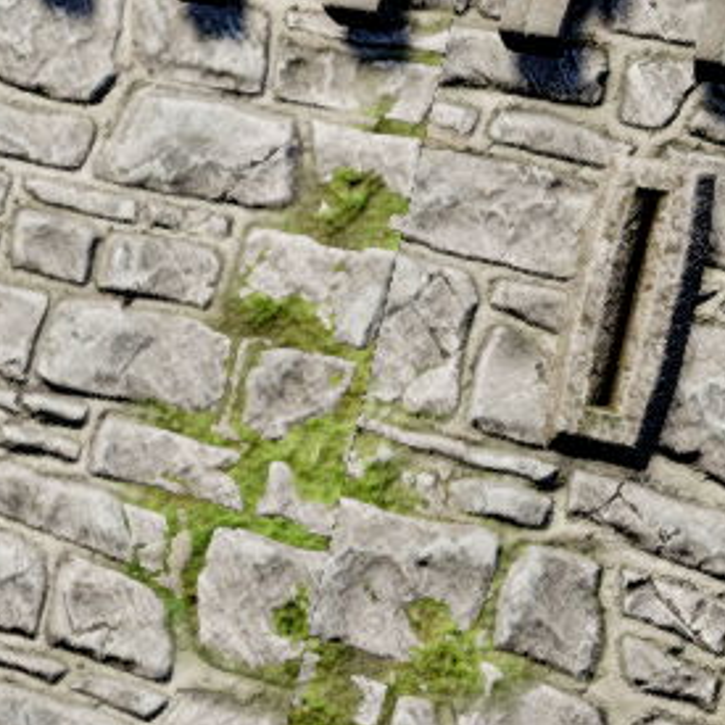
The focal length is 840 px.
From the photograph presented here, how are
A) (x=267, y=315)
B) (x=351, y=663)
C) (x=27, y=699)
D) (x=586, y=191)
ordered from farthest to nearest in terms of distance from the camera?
(x=27, y=699)
(x=267, y=315)
(x=351, y=663)
(x=586, y=191)

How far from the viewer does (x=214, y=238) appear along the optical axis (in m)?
5.10

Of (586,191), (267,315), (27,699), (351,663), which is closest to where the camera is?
(586,191)

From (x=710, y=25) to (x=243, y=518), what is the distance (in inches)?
140

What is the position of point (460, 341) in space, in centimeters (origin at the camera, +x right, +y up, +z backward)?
(55, 10, -446)

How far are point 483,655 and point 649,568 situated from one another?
0.98 metres

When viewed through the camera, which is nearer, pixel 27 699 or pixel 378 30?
pixel 378 30

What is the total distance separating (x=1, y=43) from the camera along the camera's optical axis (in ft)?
18.9

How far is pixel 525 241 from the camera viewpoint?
4.37 meters

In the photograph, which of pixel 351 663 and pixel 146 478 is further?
pixel 146 478

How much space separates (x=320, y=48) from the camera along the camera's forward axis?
4950 millimetres

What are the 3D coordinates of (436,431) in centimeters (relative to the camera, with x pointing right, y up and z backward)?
(42, -37, -447)

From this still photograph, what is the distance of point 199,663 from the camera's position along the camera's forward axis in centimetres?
492

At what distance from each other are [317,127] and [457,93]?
82 cm

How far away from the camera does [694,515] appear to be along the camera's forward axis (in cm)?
392

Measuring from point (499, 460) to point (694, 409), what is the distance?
40.8 inches

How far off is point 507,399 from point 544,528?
696 mm

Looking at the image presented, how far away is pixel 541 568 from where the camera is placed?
165 inches

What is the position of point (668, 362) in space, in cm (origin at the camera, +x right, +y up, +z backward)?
(152, 0, -396)

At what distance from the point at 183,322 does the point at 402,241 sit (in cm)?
138

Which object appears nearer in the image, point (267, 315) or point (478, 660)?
point (478, 660)

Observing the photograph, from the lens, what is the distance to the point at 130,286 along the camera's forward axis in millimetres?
5283

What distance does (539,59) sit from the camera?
4.43 meters
